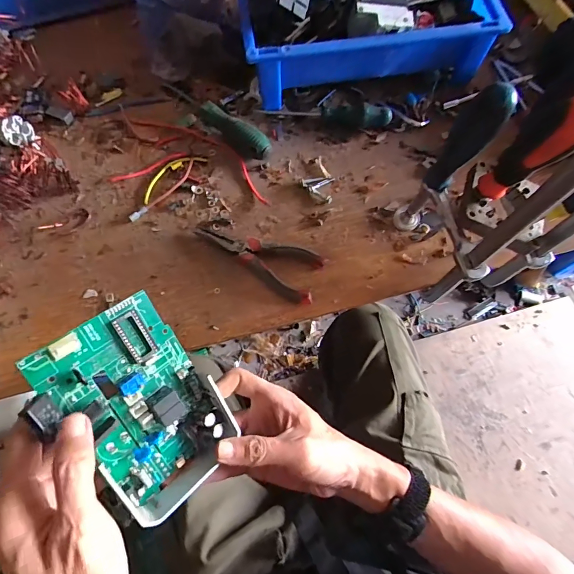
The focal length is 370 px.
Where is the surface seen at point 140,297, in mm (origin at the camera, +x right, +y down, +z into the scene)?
(-105, 8, 265)

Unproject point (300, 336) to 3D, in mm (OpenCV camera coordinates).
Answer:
(40, 152, 1127)

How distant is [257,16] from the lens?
16.99 inches

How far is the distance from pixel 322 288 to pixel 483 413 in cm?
85.1

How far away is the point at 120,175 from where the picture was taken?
18.34 inches

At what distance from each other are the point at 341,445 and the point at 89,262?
33.9 centimetres

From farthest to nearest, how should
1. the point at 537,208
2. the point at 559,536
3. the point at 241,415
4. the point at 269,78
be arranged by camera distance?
the point at 559,536 > the point at 269,78 > the point at 241,415 > the point at 537,208

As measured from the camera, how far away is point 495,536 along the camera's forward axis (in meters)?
0.32

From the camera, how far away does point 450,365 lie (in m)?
1.05

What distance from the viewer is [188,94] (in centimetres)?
50.9

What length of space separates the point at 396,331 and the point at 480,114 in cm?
35.0

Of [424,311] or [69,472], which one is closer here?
[69,472]

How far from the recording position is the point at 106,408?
0.814ft

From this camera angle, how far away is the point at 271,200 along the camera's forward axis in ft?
1.48

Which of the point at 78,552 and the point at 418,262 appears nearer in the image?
the point at 78,552

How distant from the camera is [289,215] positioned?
0.44 metres

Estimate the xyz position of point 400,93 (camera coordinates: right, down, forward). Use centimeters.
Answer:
(15.0, -25.7, 49.1)

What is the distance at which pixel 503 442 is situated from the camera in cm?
97.9

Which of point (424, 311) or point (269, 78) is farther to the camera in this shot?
point (424, 311)

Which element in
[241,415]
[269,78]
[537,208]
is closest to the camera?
[537,208]

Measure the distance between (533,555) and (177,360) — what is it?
343 mm

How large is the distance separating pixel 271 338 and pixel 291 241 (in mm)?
733

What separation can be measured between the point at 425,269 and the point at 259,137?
0.25 meters
